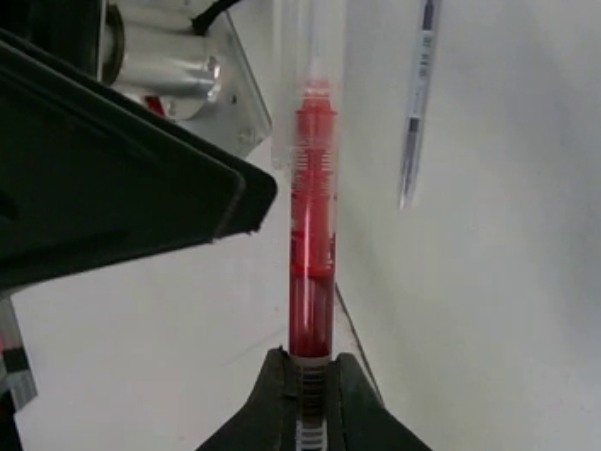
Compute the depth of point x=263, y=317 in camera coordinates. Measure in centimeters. About 49.3 centimeters from the camera.
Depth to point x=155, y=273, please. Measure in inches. Point x=155, y=273 sits about 23.4 inches away.
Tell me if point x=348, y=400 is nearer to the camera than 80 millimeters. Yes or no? No
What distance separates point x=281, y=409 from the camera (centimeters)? Point x=281, y=409 sits about 10.5 centimeters away.
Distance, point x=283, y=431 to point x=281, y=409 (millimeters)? I'd say 9 millimeters.
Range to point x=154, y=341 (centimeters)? It's roughly 60.4 centimeters from the lens.
